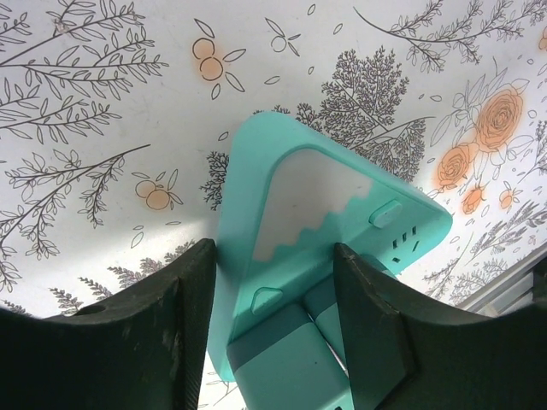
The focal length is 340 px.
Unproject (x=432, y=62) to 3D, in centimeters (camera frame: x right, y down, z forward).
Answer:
(8.7, -7.6, 17.7)

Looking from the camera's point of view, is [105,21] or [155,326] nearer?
[155,326]

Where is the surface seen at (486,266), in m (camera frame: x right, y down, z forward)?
(0.181, 0.051, 0.277)

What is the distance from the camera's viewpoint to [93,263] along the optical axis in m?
0.152

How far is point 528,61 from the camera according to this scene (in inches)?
7.95

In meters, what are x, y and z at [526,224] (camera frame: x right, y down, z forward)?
(0.211, 0.015, 0.273)

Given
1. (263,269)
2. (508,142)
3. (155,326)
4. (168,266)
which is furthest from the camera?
(508,142)

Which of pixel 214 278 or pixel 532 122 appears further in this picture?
pixel 532 122

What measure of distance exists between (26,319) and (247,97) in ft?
0.410

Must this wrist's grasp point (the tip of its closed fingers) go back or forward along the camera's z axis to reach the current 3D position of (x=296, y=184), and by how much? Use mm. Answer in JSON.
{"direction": "back", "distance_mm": 33}

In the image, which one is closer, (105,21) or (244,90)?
(105,21)

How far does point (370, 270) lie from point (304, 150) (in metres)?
0.044

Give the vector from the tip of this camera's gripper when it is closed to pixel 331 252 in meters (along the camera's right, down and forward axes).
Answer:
(0.025, 0.002, -0.003)

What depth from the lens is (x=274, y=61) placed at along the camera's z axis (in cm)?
14.6

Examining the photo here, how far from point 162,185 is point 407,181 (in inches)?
5.62

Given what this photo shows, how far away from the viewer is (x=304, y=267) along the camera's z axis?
0.469 feet

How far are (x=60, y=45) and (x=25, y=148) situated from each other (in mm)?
40

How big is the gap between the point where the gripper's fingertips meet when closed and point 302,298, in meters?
0.027

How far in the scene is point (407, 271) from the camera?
24.0cm

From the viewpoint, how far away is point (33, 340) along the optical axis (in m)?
0.043

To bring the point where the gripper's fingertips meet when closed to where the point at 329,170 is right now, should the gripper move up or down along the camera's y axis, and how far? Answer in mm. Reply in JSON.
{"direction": "up", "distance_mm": 31}

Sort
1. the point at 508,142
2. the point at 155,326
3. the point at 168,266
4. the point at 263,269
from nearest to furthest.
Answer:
the point at 155,326 → the point at 168,266 → the point at 263,269 → the point at 508,142

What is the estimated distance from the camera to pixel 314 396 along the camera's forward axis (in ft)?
0.408

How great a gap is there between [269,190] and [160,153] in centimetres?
6.0

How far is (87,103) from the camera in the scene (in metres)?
0.127

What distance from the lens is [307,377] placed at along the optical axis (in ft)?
0.423
